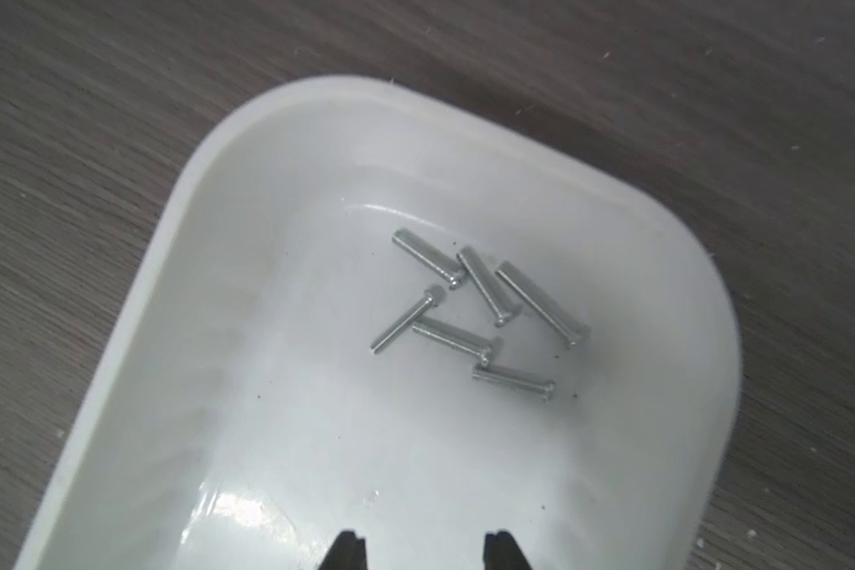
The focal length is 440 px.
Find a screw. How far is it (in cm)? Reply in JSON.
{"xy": [506, 309], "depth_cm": 18.8}
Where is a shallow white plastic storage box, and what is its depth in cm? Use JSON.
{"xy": [253, 437], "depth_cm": 18.2}
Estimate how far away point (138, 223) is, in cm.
18.8
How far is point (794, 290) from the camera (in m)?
0.193
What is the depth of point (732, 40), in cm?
20.1
